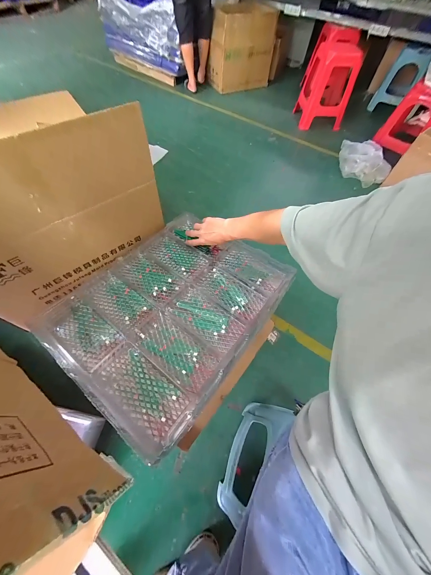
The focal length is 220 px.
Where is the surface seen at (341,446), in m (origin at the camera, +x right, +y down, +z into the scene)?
(0.190, 0.240, 0.335)

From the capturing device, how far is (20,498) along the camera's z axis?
0.368 feet

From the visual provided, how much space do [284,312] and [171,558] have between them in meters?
0.989

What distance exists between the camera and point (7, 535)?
0.094 meters

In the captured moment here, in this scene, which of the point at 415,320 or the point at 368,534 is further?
the point at 368,534

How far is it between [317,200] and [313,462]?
1.818 meters

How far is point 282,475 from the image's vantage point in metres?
0.360

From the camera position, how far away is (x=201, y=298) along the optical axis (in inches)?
23.34

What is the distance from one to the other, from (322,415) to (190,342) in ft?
0.983

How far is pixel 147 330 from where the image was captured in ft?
1.778

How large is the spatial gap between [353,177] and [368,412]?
1.923 metres

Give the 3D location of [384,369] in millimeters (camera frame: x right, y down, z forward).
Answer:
(204, 99, 267)

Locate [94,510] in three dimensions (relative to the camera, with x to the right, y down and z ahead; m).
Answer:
(-0.075, 0.139, 0.137)

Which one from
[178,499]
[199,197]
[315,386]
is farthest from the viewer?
[199,197]

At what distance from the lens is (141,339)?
0.531 metres

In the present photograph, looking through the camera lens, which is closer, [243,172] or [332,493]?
[332,493]

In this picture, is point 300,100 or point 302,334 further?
point 300,100

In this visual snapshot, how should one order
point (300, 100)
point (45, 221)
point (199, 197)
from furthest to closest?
point (300, 100) → point (199, 197) → point (45, 221)

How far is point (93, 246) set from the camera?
2.143 ft

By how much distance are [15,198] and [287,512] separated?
73.2cm

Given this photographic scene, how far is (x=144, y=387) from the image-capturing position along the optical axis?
0.468 meters

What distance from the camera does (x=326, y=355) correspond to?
102.9cm

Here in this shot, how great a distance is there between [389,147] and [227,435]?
237.4cm
